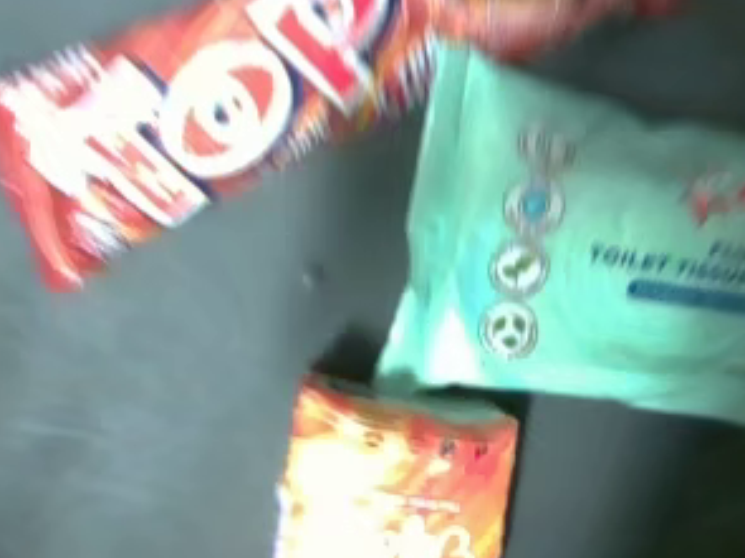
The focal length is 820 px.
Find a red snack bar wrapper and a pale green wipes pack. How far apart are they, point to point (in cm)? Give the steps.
Red snack bar wrapper: pixel (137, 127), depth ≈ 18.7 cm
Pale green wipes pack: pixel (655, 263), depth ≈ 19.6 cm
Offset in the image plane ≈ 12.5 cm
Depth offset = 19.6 − 18.7 = 0.9 cm
Distance = √(offset in the image plane² + depth offset²) = √(12.5² + 0.9²) = 12.5 cm
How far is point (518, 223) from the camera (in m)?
0.19
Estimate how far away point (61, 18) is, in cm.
19.9
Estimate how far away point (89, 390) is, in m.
0.21
